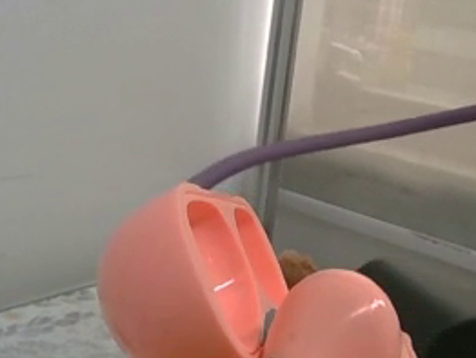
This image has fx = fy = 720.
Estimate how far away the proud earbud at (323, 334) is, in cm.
8.0
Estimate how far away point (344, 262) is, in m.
1.095
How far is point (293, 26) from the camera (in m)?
1.032
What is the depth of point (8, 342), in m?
0.688
